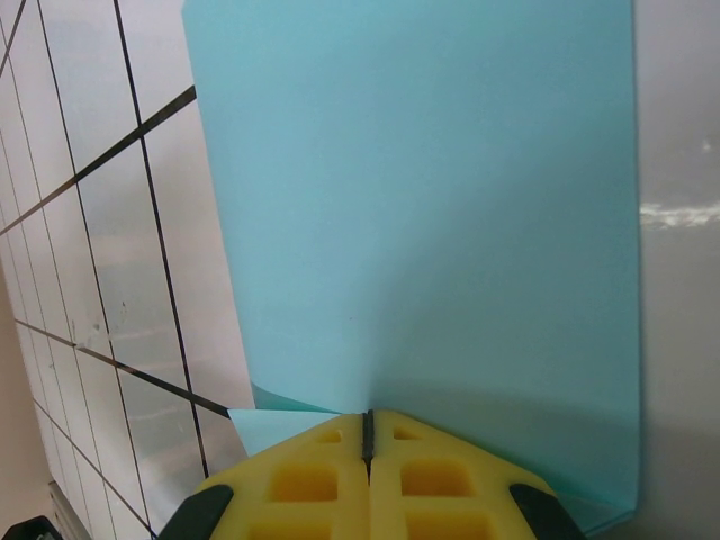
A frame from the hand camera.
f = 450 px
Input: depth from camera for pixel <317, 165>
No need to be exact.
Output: Pixel <317, 165> sits about 9 centimeters away.
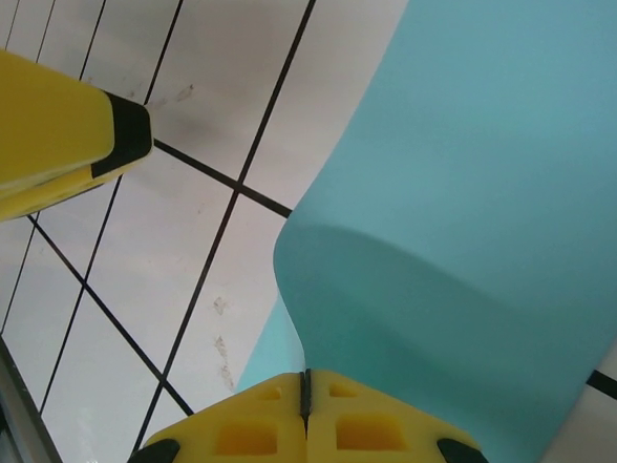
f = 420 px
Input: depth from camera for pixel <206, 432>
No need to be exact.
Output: Pixel <206, 432> sits about 6 centimeters away.
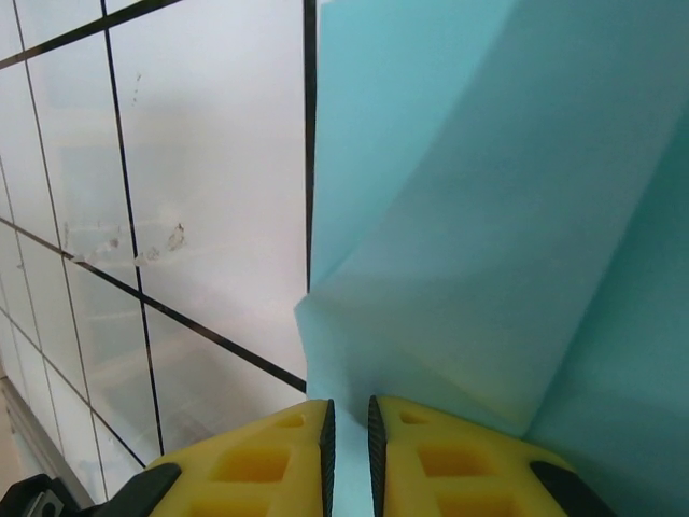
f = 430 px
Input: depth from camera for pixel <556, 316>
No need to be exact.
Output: Pixel <556, 316> sits about 7 centimeters away.
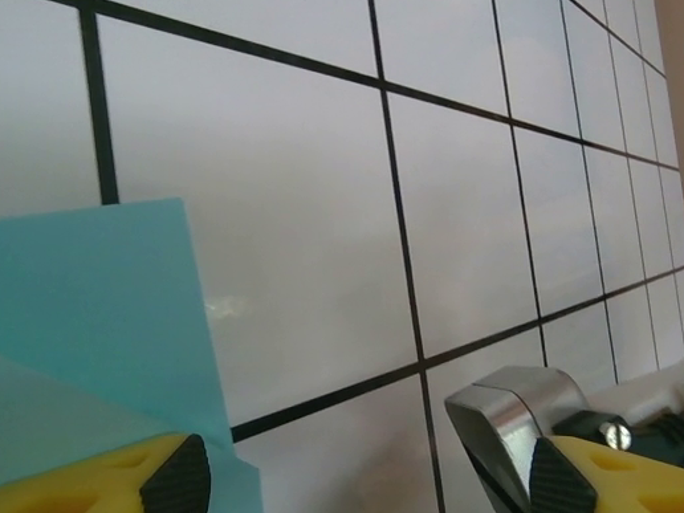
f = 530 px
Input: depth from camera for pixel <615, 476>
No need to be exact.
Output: Pixel <615, 476> sits about 7 centimeters away.
